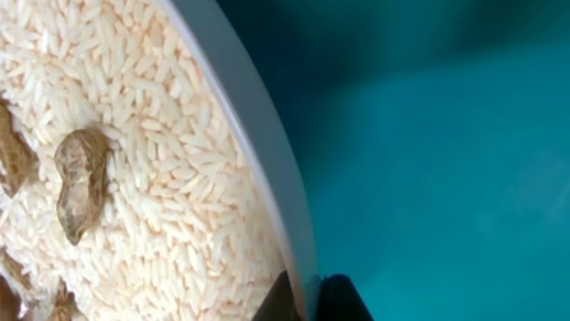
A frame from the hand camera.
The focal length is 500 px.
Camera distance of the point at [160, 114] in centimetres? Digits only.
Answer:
10.8
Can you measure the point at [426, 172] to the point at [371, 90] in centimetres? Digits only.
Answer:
2.6
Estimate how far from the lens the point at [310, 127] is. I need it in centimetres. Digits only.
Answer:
14.0
